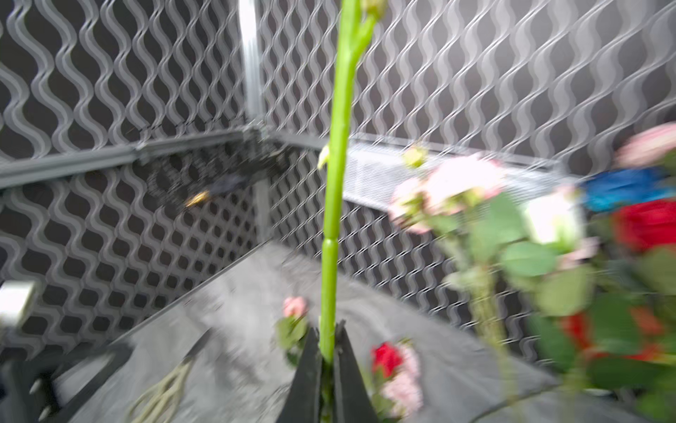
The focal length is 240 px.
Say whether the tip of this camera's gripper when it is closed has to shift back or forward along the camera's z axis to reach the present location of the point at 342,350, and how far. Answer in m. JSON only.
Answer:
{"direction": "back", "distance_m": 0.017}

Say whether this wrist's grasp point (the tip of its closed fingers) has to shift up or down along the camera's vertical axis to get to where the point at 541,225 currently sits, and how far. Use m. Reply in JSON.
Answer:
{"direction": "up", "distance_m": 0.032}

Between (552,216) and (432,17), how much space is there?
1.474 ft

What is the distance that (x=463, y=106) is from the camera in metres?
0.502

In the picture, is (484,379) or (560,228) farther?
(484,379)

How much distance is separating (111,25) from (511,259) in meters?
0.738

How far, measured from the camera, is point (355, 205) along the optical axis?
0.725 m

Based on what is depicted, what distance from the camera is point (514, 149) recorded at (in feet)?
1.560

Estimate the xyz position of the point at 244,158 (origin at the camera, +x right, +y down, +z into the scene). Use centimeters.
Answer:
(-27.2, -14.9, 79.8)

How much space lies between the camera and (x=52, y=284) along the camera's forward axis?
0.475 meters

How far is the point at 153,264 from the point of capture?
0.636m

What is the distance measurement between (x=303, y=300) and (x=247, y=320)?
0.152m

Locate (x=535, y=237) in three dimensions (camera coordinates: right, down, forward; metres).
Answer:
(0.214, 0.030, 0.241)

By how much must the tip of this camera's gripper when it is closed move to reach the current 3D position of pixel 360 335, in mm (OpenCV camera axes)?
(89, 254, 495)

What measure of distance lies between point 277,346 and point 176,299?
1.237 feet

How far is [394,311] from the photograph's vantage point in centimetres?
65.6

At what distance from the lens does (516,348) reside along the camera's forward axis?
1.911 ft

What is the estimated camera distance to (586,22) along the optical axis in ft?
1.242

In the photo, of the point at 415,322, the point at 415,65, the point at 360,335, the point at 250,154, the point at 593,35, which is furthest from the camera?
the point at 250,154

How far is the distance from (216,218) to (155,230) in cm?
17.7

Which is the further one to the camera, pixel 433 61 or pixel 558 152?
pixel 433 61

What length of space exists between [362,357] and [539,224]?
0.453 metres

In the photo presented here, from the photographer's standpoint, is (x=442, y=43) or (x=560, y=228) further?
(x=442, y=43)

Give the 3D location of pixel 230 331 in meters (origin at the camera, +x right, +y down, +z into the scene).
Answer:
(-0.235, 0.292, 0.588)

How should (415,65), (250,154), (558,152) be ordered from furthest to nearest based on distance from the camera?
(250,154) > (415,65) > (558,152)

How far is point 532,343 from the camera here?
561mm

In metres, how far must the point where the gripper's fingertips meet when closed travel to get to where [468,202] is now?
0.220
